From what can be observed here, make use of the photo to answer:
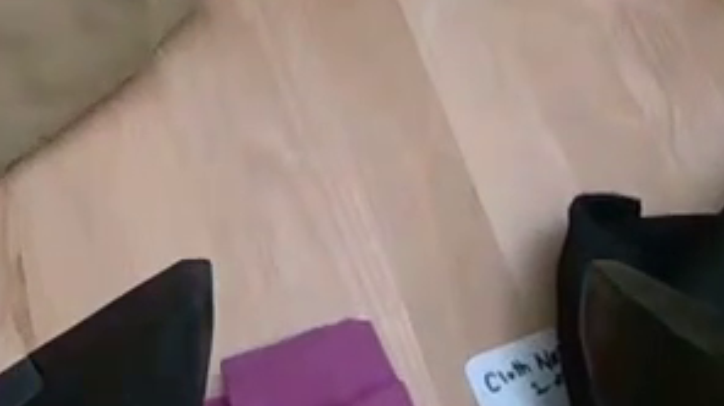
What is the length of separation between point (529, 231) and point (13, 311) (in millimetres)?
210

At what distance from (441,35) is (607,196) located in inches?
4.33

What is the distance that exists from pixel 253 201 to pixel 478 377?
0.11 meters

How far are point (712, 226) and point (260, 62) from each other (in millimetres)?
200

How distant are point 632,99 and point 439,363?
6.45 inches

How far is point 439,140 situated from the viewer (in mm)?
355

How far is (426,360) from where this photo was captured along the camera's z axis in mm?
314

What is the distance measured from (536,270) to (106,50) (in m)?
0.20

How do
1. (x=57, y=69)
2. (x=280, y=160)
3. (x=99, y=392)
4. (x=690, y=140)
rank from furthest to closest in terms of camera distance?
(x=690, y=140) → (x=280, y=160) → (x=57, y=69) → (x=99, y=392)

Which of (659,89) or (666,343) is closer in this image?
(666,343)

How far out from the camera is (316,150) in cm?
34.1

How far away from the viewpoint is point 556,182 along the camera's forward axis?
1.169ft

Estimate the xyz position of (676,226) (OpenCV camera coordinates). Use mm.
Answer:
(129, 9, 333)

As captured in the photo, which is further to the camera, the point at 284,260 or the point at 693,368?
the point at 284,260

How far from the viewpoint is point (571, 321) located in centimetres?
29.0

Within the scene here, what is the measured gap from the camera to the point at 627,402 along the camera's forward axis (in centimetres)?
9.4

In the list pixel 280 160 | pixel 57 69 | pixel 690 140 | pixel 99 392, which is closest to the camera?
pixel 99 392

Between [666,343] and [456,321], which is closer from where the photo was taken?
[666,343]

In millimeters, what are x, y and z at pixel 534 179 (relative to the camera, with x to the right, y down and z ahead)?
(76, -11, 355)

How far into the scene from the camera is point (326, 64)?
35.9 centimetres

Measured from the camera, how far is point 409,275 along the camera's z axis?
32.6 centimetres

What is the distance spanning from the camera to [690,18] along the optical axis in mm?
409

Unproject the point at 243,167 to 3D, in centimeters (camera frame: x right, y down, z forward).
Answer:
(-5.0, -1.5, 33.2)
